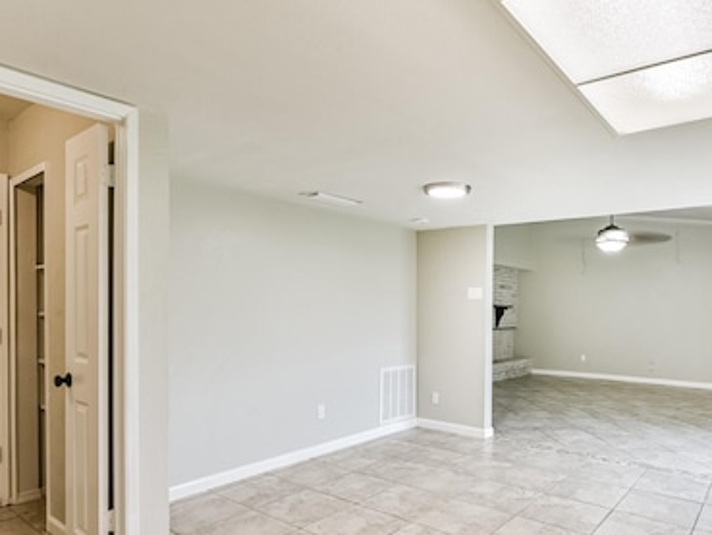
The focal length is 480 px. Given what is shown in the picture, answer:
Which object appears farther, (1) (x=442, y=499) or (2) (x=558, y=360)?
(2) (x=558, y=360)

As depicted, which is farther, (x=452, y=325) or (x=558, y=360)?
(x=558, y=360)

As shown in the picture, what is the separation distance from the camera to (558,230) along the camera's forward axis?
8.30m

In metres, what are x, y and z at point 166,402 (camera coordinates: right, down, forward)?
(-0.88, 0.66, 2.44)

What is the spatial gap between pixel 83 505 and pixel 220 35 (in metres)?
2.18

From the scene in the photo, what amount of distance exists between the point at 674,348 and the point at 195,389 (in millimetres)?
7723

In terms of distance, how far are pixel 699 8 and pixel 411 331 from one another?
434 centimetres

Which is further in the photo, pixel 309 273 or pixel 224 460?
pixel 309 273

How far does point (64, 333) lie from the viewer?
2.94 meters

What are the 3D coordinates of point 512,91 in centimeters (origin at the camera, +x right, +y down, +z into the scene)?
(63, -68, 191)

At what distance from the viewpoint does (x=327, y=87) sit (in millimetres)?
2031

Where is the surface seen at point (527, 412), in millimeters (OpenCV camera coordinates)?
(2272, 1910, 5916)

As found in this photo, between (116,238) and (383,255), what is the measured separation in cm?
300

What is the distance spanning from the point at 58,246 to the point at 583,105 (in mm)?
2889

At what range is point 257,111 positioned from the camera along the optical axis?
235 centimetres

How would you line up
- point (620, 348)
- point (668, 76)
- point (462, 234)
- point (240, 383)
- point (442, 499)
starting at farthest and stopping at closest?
point (620, 348) > point (462, 234) > point (240, 383) > point (442, 499) > point (668, 76)

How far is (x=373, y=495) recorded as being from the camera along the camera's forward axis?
335 centimetres

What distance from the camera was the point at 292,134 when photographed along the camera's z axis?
2597 mm

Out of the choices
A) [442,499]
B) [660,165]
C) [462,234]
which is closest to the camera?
[660,165]

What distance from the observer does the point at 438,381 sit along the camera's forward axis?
204 inches

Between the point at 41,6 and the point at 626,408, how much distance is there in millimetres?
6842

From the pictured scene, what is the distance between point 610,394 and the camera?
689 cm

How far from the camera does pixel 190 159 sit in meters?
3.21
